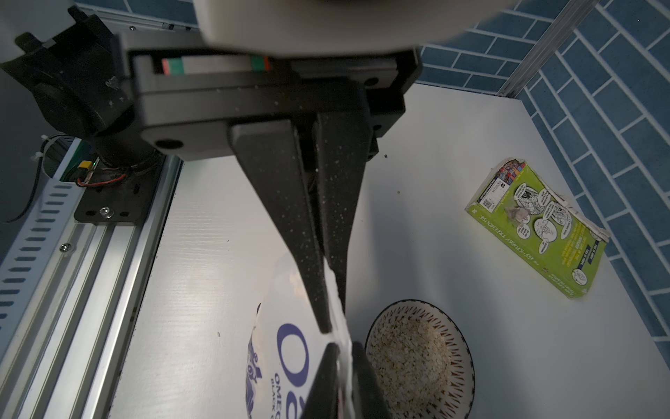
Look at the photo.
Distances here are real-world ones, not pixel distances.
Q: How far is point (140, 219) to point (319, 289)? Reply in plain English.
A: Around 303mm, point to point.
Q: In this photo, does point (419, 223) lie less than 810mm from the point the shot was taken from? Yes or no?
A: yes
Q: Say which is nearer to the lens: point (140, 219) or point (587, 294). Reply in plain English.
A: Point (140, 219) is closer.
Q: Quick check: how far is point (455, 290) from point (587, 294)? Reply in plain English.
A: Roughly 231mm in a straight line.
